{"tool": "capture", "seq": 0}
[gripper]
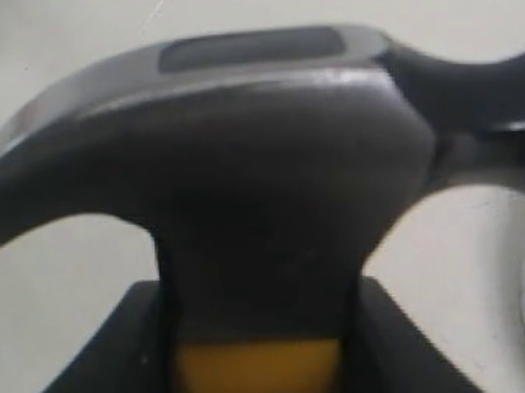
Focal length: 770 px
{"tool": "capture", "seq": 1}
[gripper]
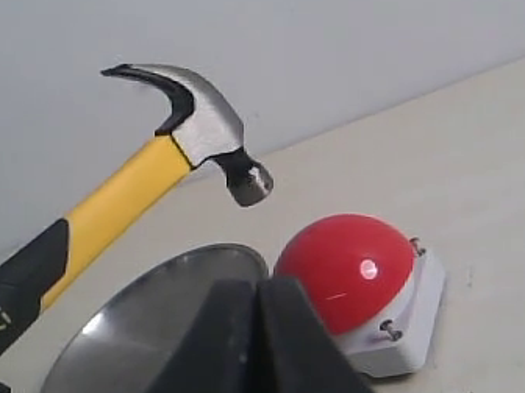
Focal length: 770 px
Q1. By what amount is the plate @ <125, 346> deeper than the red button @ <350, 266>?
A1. Around 19.1 centimeters deeper.

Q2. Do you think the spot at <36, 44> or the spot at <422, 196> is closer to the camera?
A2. The spot at <422, 196> sits closer.

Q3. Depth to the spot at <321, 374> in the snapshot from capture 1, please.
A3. 8.9 centimeters from the camera.

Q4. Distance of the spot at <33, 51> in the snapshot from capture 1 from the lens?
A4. Maybe 74.6 centimeters.

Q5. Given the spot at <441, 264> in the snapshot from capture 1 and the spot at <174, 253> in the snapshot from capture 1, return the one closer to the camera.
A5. The closer one is the spot at <441, 264> in the snapshot from capture 1.

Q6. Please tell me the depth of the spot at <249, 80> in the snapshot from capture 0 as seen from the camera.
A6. It's 8.0 centimeters away.

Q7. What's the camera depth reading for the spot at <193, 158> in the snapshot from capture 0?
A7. Around 8.2 centimeters.

